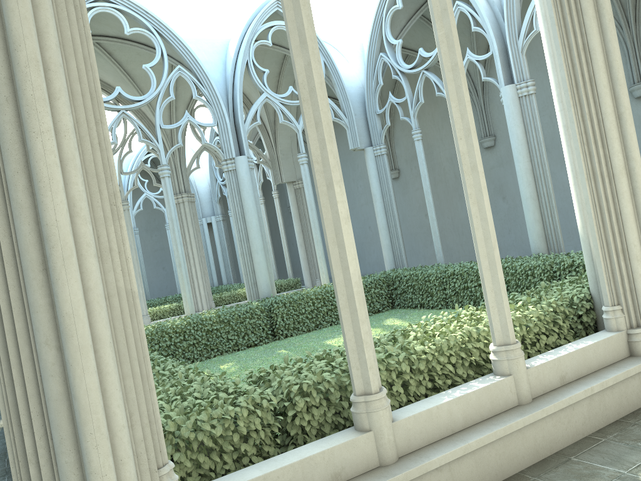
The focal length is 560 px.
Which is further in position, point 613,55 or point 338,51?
point 338,51

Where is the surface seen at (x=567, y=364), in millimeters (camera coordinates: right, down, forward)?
(1965, 989, 4417)

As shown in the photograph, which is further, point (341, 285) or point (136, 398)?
point (341, 285)

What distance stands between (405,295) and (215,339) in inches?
170

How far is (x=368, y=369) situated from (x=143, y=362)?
1388 millimetres

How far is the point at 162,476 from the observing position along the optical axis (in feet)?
9.40

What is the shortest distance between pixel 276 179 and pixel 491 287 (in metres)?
14.2

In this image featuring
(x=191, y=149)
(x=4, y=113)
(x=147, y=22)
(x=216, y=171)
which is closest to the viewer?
(x=4, y=113)

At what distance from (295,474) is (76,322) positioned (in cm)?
153

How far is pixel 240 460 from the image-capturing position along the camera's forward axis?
358 centimetres

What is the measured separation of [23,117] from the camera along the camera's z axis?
2527 millimetres

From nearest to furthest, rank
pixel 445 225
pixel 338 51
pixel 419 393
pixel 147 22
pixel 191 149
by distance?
pixel 419 393
pixel 147 22
pixel 338 51
pixel 445 225
pixel 191 149

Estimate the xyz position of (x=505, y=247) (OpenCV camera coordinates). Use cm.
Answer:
(550, 21, 1650)

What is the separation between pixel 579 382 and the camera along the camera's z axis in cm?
437

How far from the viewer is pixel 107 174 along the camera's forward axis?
290 cm

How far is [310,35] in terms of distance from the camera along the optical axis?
3.56 metres

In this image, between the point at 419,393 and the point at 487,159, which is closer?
the point at 419,393

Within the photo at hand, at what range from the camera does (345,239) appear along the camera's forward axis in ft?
11.6

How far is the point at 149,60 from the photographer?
1470 cm

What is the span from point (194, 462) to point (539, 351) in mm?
3232

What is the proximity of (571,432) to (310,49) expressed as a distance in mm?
3332

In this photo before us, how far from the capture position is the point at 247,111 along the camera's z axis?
17.7 meters

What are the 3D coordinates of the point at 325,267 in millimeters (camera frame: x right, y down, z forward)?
(111, 646, 13179)
